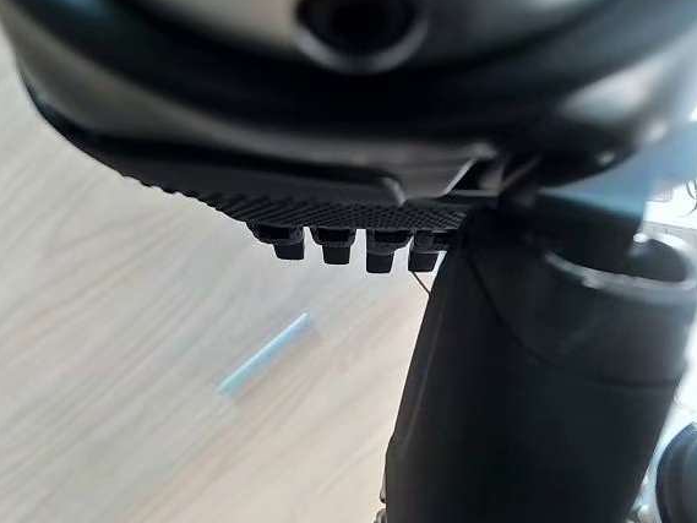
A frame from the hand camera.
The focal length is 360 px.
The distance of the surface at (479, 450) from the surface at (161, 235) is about 37.2 centimeters.
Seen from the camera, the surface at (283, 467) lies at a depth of 49.2 centimeters.
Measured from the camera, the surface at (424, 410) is 6.6 centimeters away.
